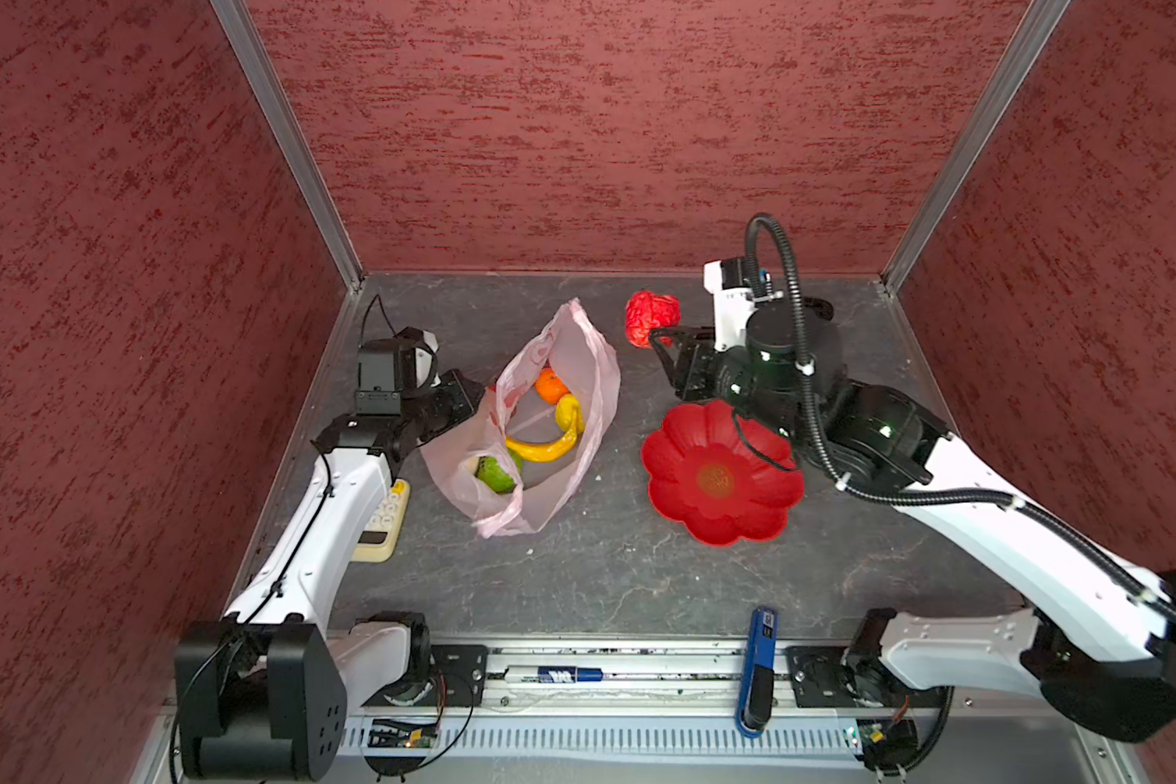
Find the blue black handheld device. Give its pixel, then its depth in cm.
(760, 654), 75.5 cm
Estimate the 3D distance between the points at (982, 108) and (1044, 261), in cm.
28.8
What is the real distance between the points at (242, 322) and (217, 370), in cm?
9.4
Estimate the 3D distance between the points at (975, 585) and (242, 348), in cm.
117.8
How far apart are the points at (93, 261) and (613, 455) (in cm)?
73.8
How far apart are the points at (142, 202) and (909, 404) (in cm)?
87.5
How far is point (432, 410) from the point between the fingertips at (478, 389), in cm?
14.2
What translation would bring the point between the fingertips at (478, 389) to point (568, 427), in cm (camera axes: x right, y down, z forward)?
13.0, 7.3, 9.1
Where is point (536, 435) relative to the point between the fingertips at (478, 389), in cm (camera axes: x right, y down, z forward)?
7.3, 9.3, 13.1
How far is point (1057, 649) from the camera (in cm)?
46.0
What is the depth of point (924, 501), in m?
0.44
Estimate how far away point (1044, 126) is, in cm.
86.1
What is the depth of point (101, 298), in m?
0.64
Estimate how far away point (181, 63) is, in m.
0.76
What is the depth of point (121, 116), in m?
0.66
